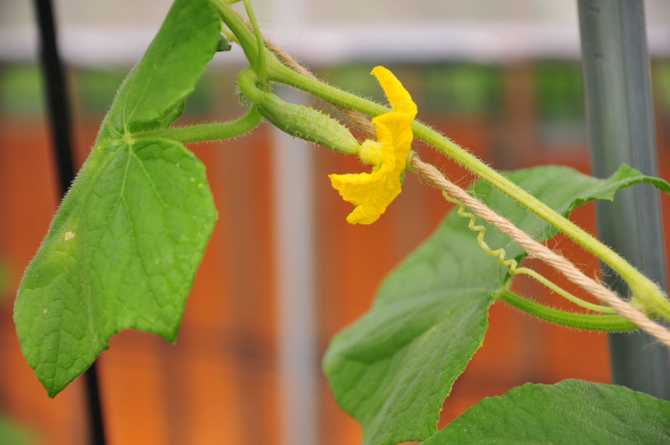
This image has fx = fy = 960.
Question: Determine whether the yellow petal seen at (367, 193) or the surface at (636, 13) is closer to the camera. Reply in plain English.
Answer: Out of the yellow petal seen at (367, 193) and the surface at (636, 13), closest to the camera is the yellow petal seen at (367, 193).

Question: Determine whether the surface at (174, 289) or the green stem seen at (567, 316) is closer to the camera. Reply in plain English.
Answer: Out of the surface at (174, 289) and the green stem seen at (567, 316), closest to the camera is the surface at (174, 289).

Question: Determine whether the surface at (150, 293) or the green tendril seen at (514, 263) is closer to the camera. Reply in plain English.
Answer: Out of the surface at (150, 293) and the green tendril seen at (514, 263), closest to the camera is the surface at (150, 293).

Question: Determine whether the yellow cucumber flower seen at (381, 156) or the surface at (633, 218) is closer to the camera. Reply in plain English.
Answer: Out of the yellow cucumber flower seen at (381, 156) and the surface at (633, 218), closest to the camera is the yellow cucumber flower seen at (381, 156).

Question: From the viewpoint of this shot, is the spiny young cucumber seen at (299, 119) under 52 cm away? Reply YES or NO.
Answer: YES

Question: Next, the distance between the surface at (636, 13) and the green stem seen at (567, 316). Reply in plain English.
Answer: The 3D distance between the surface at (636, 13) and the green stem seen at (567, 316) comes to 9.7 cm.

